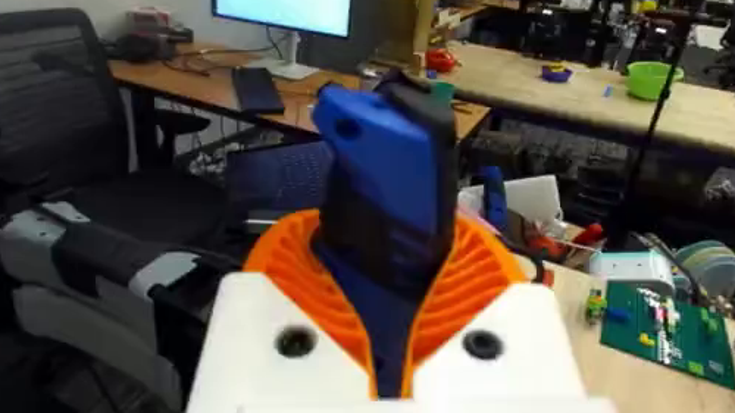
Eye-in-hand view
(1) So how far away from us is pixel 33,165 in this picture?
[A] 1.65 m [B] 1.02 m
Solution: [A] 1.65 m
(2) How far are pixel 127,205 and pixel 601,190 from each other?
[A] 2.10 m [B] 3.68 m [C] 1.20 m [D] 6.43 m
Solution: [A] 2.10 m
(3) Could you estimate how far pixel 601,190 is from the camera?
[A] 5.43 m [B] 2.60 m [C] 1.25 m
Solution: [B] 2.60 m
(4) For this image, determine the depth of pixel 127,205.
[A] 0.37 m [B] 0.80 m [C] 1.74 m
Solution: [C] 1.74 m
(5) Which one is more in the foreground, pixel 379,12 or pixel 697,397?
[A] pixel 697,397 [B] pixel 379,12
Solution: [A] pixel 697,397
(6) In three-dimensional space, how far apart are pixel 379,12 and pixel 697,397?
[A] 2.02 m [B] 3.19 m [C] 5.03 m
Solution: [A] 2.02 m
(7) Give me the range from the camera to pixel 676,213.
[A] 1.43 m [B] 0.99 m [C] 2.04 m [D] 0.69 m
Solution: [C] 2.04 m
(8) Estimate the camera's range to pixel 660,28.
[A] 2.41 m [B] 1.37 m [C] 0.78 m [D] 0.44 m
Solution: [A] 2.41 m
